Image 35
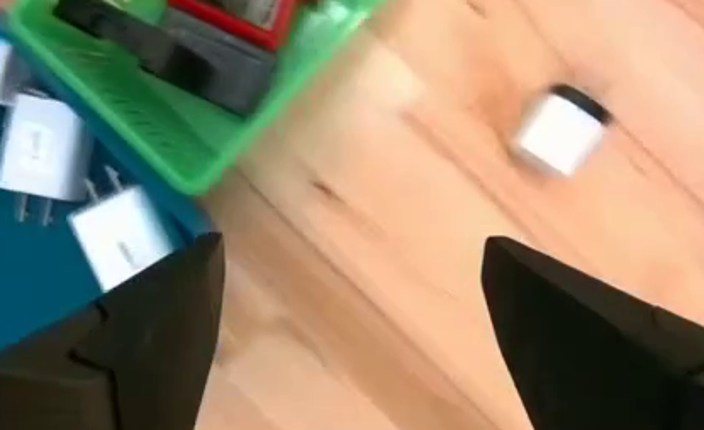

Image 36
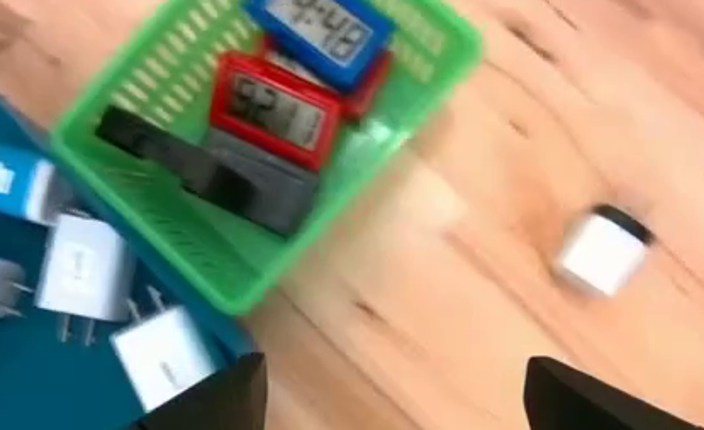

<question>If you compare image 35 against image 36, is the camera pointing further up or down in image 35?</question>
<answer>down</answer>
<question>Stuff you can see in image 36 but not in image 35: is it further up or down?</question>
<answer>up</answer>
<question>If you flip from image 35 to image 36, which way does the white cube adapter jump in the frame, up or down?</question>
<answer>down</answer>
